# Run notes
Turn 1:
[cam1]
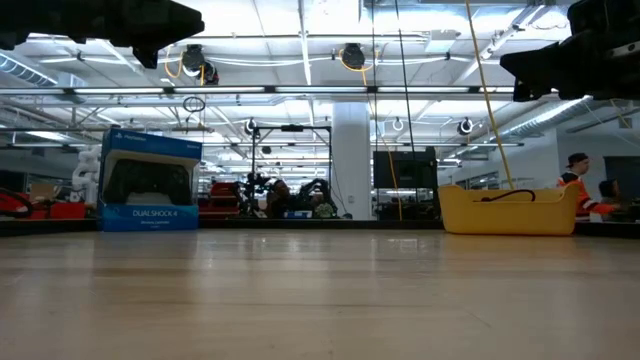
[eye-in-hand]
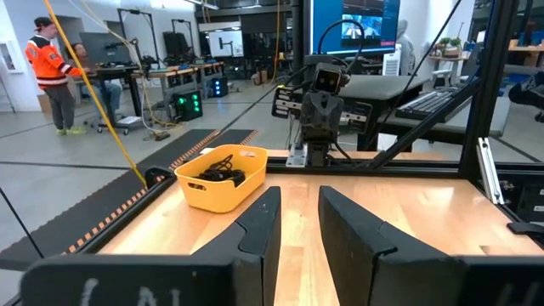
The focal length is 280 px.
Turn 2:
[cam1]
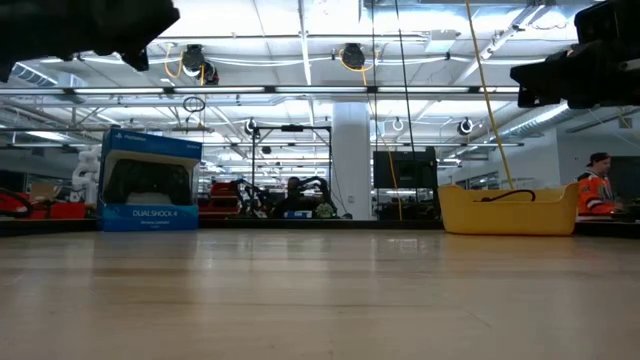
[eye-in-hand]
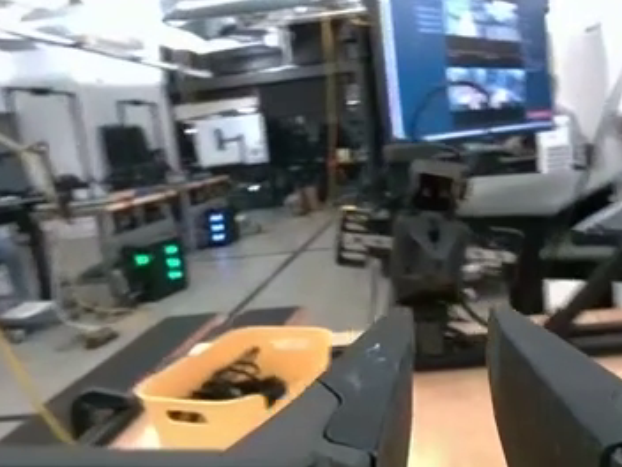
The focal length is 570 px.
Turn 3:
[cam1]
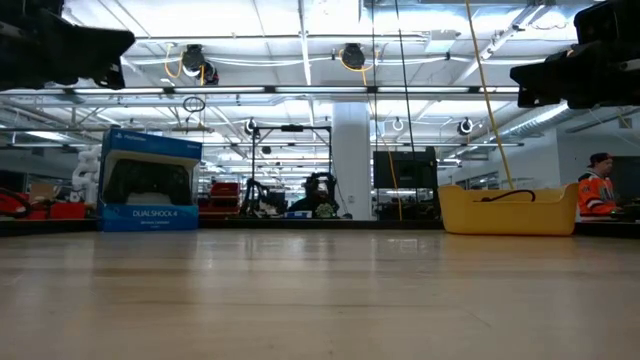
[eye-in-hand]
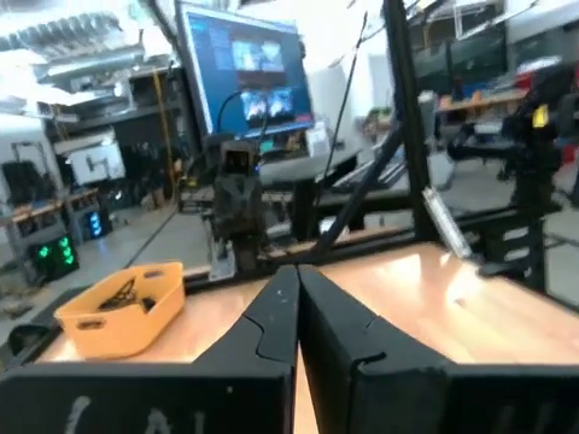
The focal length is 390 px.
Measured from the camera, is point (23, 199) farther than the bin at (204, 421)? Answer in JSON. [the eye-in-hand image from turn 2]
{"answer": true}
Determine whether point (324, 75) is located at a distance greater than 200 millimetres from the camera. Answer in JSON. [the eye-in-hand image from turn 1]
{"answer": true}
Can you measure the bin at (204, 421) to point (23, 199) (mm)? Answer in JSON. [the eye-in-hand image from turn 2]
{"answer_mm": 4176}
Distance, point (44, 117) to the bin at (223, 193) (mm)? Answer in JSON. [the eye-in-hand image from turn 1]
{"answer_mm": 6073}
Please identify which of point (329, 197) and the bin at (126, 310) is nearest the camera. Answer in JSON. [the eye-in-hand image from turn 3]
{"answer": "bin at (126, 310)"}
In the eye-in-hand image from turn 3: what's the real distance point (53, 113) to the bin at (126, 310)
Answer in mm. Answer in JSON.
{"answer_mm": 5761}
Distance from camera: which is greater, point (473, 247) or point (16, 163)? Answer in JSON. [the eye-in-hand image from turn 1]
{"answer": "point (16, 163)"}
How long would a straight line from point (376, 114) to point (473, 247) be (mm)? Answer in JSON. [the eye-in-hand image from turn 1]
{"answer_mm": 596}
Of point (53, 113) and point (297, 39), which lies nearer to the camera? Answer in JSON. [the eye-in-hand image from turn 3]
{"answer": "point (297, 39)"}
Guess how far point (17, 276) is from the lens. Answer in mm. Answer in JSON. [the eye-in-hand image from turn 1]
{"answer_mm": 1530}
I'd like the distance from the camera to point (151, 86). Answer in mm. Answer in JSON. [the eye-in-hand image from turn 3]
{"answer_mm": 5661}
